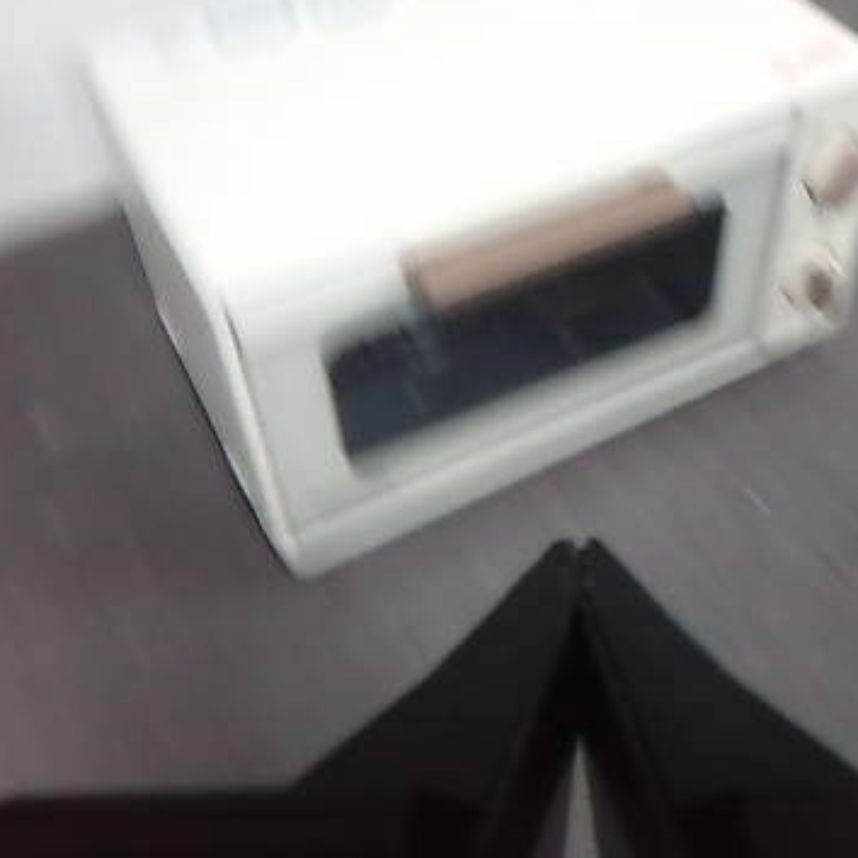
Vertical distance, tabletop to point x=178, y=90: 20.7 cm.
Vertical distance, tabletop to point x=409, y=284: 17.3 cm.
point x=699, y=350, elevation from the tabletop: 4.1 cm.
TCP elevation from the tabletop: 38.8 cm.
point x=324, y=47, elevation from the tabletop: 20.8 cm.
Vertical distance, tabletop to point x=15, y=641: 0.0 cm.
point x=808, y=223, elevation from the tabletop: 11.5 cm.
